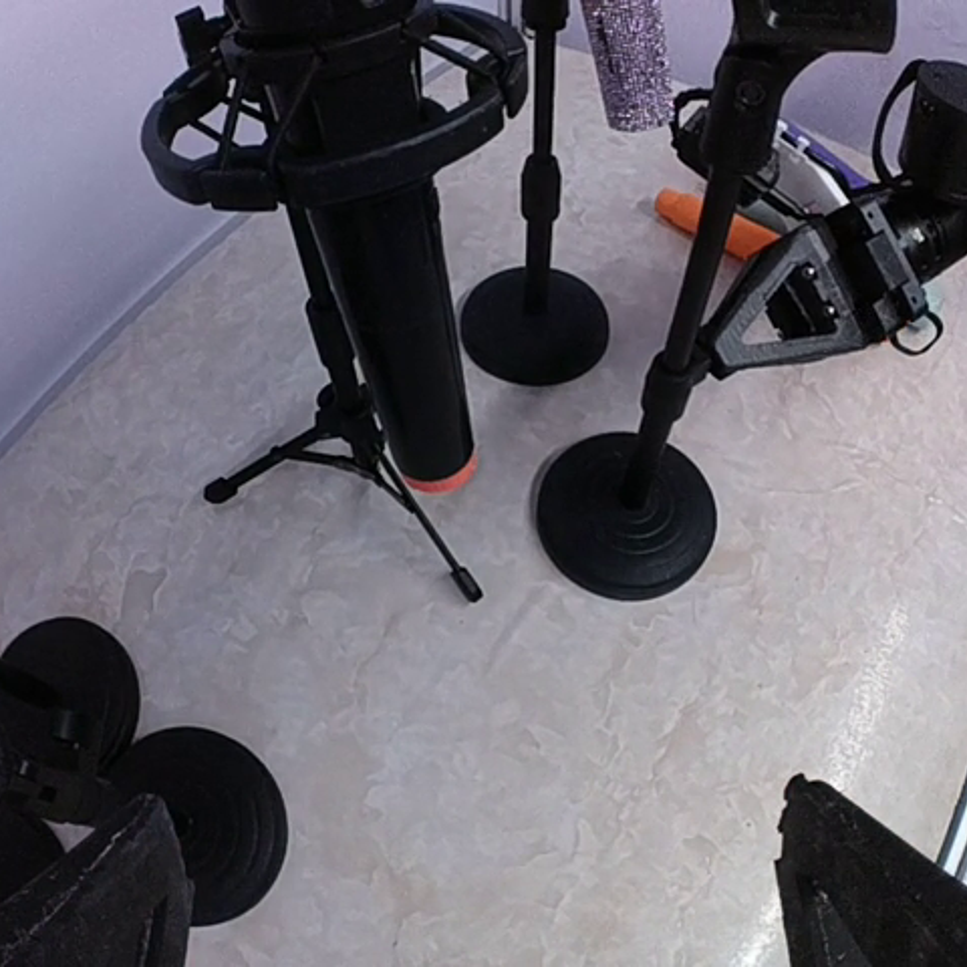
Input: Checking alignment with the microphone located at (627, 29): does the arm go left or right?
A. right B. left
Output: A.
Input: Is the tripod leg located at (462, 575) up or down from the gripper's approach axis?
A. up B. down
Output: B.
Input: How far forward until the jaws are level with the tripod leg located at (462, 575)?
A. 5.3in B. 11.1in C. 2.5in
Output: B.
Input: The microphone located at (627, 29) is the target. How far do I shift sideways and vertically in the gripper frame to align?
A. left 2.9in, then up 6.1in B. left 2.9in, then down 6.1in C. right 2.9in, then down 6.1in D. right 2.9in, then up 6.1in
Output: D.
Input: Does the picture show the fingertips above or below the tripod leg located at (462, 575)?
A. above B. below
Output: B.
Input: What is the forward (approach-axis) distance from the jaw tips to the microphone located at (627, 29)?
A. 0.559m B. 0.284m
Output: B.
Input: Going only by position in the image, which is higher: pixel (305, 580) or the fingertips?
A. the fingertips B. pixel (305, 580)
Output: B.
